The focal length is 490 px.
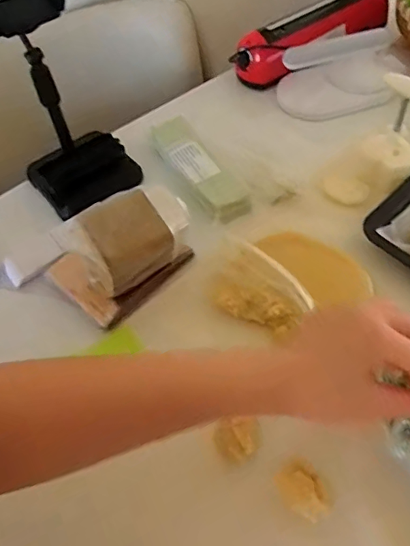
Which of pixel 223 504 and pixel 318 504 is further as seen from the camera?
pixel 223 504

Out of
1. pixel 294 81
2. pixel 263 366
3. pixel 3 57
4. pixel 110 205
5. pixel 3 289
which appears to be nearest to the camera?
pixel 263 366

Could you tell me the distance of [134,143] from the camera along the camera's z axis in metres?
0.717

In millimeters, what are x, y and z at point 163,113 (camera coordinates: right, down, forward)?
(-63, -251, 726)

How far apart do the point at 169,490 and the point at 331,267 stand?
0.872ft

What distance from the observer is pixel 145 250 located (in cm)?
50.5

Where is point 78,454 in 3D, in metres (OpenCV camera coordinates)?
(-0.084, 0.117, 0.355)

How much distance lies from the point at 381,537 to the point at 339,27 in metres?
0.690

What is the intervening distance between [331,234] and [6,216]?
0.410 m

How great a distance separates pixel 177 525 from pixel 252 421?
0.104 meters

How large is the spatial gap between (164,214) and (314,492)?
282 mm

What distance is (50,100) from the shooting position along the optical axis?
0.579 m

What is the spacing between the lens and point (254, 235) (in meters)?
0.607

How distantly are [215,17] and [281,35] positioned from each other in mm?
287

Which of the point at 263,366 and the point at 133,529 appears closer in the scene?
the point at 263,366

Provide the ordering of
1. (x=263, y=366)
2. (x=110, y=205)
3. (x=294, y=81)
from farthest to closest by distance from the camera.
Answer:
(x=294, y=81)
(x=110, y=205)
(x=263, y=366)

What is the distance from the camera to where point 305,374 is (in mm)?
335

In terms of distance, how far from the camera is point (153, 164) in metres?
0.703

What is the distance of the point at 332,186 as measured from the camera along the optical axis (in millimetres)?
597

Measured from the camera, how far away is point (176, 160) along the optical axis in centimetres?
62.5

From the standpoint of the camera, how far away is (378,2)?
77.1 cm

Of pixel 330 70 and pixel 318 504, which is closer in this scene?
pixel 318 504

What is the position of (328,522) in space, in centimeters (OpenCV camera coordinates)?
(10.2, 19.7, 43.2)
